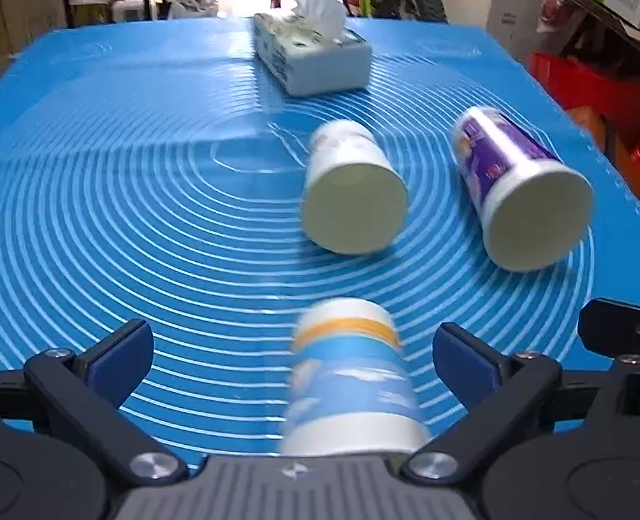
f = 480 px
true distance pixel (401, 204) to the white cup at pixel (352, 198) - 3cm.
viewer distance to pixel (387, 207) - 28cm.
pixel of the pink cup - No pink cup visible.
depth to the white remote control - White remote control not found.
line length pixel (609, 67) to pixel (27, 127) - 132cm.
camera range to the purple cup - 26cm.
